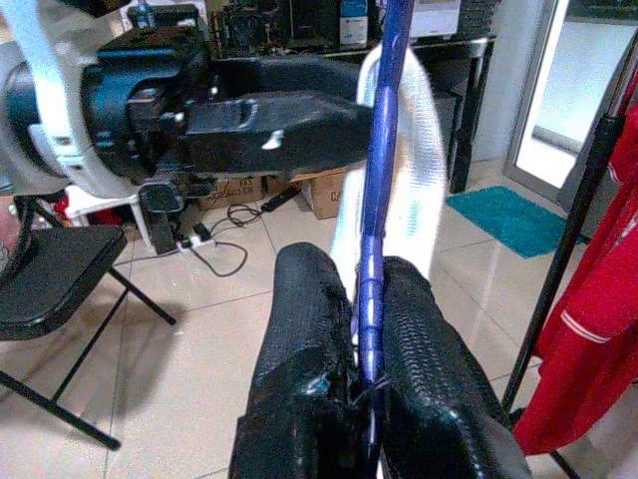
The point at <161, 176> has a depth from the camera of 14.0 centimeters.
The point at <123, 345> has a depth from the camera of 114.5 centimeters.
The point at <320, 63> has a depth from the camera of 15.6 centimeters.
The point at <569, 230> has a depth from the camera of 64.6 centimeters.
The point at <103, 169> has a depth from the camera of 14.9 centimeters.
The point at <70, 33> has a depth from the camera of 13.6 centimeters.
